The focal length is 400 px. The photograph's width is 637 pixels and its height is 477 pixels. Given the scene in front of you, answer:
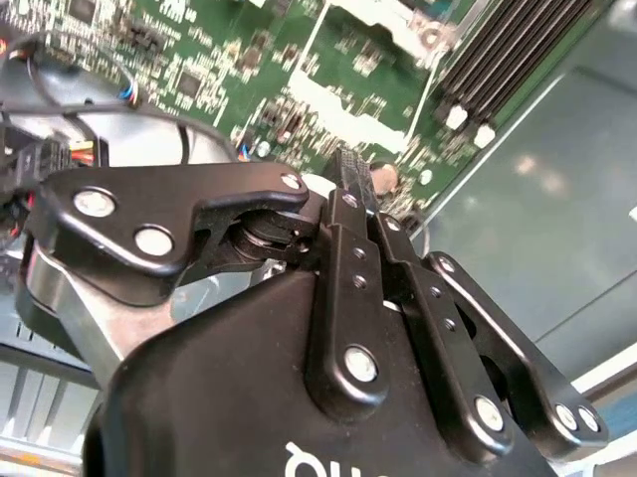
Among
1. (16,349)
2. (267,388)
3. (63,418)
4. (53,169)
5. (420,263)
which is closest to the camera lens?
(267,388)

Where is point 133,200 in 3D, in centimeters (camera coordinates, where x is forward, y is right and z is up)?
(7.7, -3.6, 0.7)

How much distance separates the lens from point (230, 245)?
11.4 centimetres

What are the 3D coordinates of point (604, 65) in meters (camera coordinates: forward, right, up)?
(0.182, 0.135, 0.080)

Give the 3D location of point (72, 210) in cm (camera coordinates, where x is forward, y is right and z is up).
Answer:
(6.7, -4.2, 0.5)

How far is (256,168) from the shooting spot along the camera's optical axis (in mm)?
113

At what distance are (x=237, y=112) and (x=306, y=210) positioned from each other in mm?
127

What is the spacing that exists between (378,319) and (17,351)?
0.230 meters

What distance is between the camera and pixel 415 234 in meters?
0.264

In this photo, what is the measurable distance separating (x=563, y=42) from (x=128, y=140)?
25.4cm

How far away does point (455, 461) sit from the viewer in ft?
0.220

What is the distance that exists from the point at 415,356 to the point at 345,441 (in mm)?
31

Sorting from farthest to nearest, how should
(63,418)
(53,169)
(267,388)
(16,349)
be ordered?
(63,418), (16,349), (53,169), (267,388)

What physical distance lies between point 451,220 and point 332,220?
14.9cm

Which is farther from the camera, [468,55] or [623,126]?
[468,55]

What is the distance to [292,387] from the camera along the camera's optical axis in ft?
0.213

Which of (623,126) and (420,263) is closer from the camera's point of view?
(420,263)

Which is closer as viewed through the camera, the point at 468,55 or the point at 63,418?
the point at 468,55

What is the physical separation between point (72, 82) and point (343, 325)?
237 millimetres

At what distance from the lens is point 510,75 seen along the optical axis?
209mm

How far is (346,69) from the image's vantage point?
0.210m

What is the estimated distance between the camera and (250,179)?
107mm

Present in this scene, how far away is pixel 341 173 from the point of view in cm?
15.1
